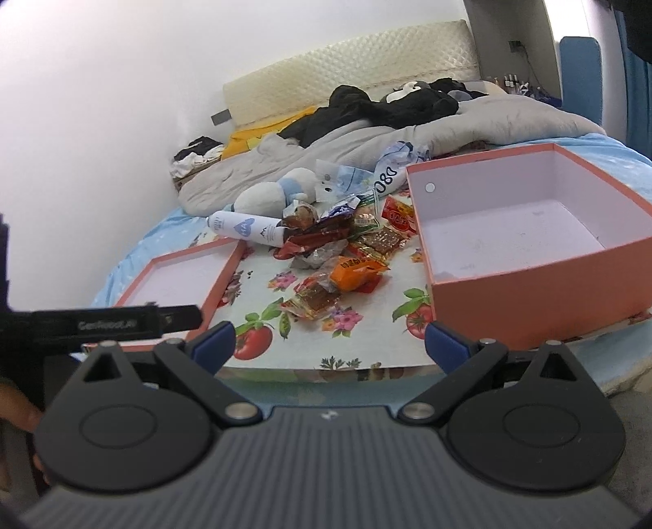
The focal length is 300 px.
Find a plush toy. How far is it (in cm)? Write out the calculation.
Position in the image: (265, 199)
Endpoints: (239, 212), (318, 181)
Apparent span = √((318 − 239)² + (212 − 181)²) = 85 px
Actual span ≈ 20.8 cm
Depth = focal length × actual span / apparent span = 300 × 20.8 / 85 = 73.4 cm
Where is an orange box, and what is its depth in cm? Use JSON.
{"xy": [537, 245], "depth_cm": 39.6}
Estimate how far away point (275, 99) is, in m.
1.900
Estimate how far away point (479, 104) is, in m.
0.938
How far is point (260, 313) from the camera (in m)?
0.476
